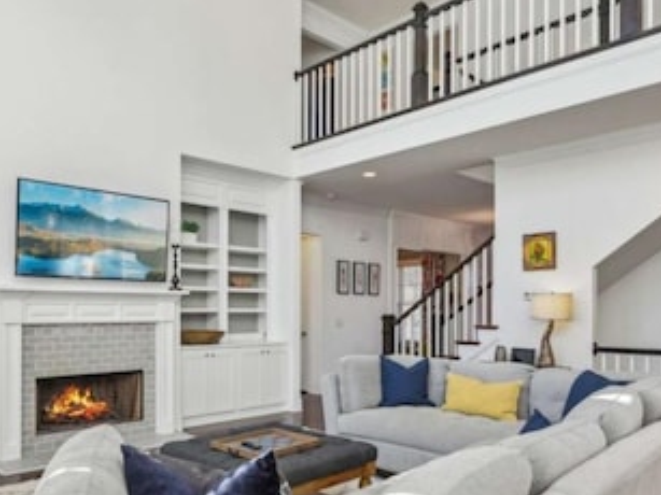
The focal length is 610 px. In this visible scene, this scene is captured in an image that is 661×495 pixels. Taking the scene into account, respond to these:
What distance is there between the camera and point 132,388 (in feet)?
17.3

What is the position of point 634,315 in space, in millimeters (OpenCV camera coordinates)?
(2977, 704, 6164)

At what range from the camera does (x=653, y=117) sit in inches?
202

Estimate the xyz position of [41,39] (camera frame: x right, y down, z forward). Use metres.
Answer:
(-2.35, -1.65, 5.00)

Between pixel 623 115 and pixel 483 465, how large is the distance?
14.2 ft

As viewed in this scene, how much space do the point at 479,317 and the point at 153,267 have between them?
145 inches

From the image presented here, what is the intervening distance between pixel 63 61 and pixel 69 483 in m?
4.62

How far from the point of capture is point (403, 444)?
3.96 metres

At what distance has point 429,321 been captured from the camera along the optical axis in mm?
7208

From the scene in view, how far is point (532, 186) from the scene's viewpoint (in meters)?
6.14

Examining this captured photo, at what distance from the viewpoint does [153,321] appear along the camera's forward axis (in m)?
5.40

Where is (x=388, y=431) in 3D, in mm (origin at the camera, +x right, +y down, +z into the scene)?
(386, 1259, 4029)

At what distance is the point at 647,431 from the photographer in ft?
7.94

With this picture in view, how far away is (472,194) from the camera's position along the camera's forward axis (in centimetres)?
817

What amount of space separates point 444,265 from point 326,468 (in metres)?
7.70

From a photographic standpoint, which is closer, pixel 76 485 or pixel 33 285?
pixel 76 485

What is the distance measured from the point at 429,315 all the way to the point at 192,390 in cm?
294

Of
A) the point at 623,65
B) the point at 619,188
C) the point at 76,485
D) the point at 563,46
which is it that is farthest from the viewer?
the point at 563,46

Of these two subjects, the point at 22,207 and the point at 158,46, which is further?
the point at 158,46

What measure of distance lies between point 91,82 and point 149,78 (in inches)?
22.7

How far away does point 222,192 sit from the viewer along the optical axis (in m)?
6.57

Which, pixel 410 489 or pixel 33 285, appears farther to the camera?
pixel 33 285

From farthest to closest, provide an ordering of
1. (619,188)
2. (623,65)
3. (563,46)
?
(563,46)
(619,188)
(623,65)
